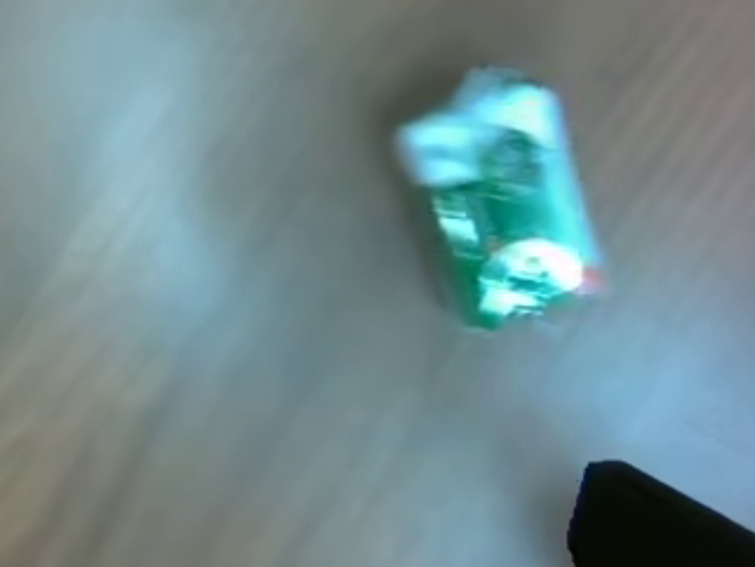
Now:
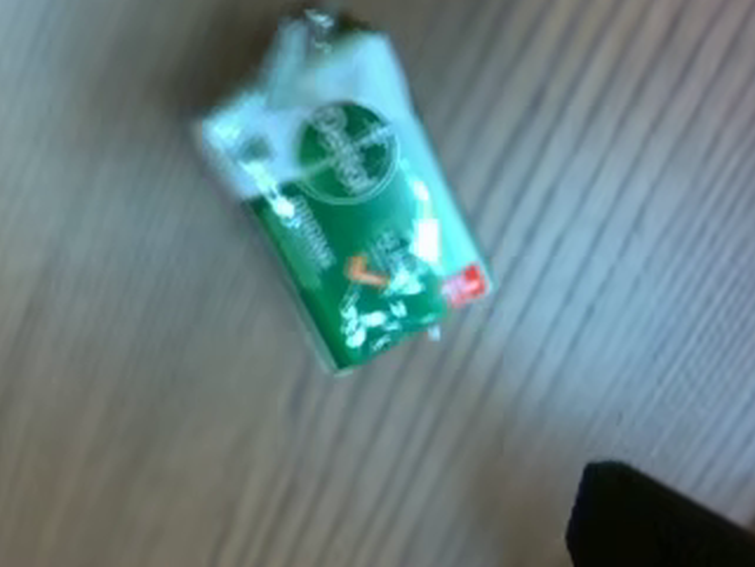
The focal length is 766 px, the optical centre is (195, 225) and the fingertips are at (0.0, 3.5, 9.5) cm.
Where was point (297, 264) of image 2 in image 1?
[463, 241]
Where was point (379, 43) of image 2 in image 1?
[547, 95]
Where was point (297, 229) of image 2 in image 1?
[466, 214]
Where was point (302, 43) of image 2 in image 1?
[490, 86]
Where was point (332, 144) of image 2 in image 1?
[506, 159]
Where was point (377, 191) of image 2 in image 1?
[535, 197]
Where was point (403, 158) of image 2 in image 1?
[556, 178]
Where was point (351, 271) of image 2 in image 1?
[501, 253]
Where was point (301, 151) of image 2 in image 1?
[482, 159]
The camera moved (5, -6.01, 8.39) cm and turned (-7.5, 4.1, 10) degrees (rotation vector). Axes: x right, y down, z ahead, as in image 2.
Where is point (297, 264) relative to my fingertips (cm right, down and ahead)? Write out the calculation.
Same point in image 1: (463, 241)
Lens distortion: small
Corrected for the turn = (463, 241) rotated by (7.5, -4.1, -10) degrees = (395, 100)
Disparity in y = 100 − 264 = -164 px
Pixels from centre = 100 − 225 = -125 px
Depth = (focal length × move down − pixels from centre × move ahead) ÷ disparity = (766 × (-6.01) − (-125) × 8.39) ÷ (-164) = (-4603.66 − (-1048.75)) ÷ (-164) = -3554.91 ÷ (-164) = 21.7 cm
Right of the camera = (x − centre x) × depth ÷ focal length = (297 − 195) × 21.7 ÷ 766 = 2.9 cm
Down from the camera = (y − centre y) × depth ÷ focal length = (264 − 225) × 21.7 ÷ 766 = 1.1 cm
Offset = (right, down, depth) − fingertips = (2.9, 1.1, 21.7) − (0.0, 3.5, 9.5) = (2.9, -2.4, 12.2) cm
Between the fingers? no
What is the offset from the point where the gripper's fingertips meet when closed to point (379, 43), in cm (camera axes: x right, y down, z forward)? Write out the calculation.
Same point in image 1: (547, 95)
Lens distortion: small
Corrected for the turn = (547, 95) rotated by (7.5, -4.1, -10) degrees = (458, -61)
Disparity in y = -61 − 43 = -104 px
Pixels from centre = -61 − 225 = -286 px
Depth = (focal length × move down − pixels from centre × move ahead) ÷ disparity = (766 × (-6.01) − (-286) × 8.39) ÷ (-104) = (-4603.66 − (-2399.54)) ÷ (-104) = -2204.12 ÷ (-104) = 21.2 cm
Right of the camera = (x − centre x) × depth ÷ focal length = (379 − 195) × 21.2 ÷ 766 = 5.1 cm
Down from the camera = (y − centre y) × depth ÷ focal length = (43 − 225) × 21.2 ÷ 766 = -5.0 cm
Offset = (right, down, depth) − fingertips = (5.1, -5.0, 21.2) − (0.0, 3.5, 9.5) = (5.1, -8.5, 11.7) cm
Between the fingers? no
